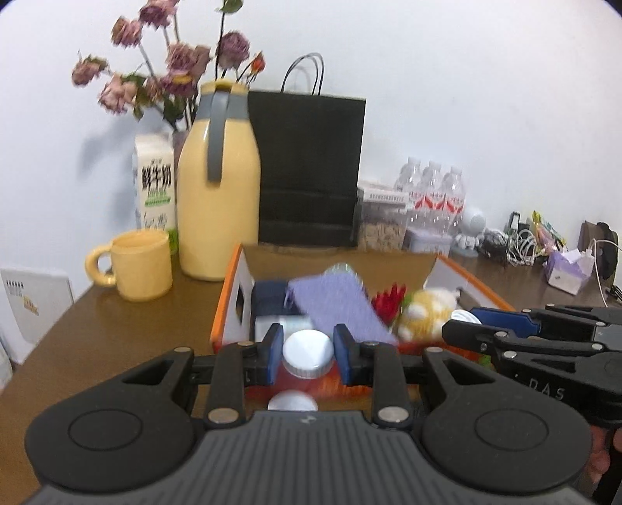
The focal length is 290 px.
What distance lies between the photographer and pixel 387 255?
17.52 inches

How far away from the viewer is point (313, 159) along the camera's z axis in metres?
0.54

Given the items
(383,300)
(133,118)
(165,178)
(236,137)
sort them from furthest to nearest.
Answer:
(133,118) → (165,178) → (236,137) → (383,300)

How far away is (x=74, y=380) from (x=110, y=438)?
0.27 meters

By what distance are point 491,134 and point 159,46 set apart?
35.94 inches

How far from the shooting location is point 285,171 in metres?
0.55

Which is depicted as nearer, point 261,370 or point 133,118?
point 261,370

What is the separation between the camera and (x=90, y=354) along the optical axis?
246 millimetres

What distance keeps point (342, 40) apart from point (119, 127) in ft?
1.91

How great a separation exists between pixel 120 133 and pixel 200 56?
13.69 inches

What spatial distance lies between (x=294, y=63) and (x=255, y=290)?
50.7 centimetres

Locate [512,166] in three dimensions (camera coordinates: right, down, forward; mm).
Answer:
(616, -282, 691)

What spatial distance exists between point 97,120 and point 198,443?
0.81m

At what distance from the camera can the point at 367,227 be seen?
1.926ft

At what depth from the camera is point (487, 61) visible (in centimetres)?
56.3

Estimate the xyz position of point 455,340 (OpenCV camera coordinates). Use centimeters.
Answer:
(10.3, 5.7, 18.1)

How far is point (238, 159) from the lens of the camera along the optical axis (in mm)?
402

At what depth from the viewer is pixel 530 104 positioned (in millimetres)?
613

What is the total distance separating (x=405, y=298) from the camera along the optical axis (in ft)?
1.09

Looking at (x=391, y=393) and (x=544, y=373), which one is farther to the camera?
(x=544, y=373)

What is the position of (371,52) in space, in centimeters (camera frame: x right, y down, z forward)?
(15.0, -49.7, 55.4)

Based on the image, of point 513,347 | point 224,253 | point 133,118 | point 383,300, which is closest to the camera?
point 513,347

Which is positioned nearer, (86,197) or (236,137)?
(236,137)
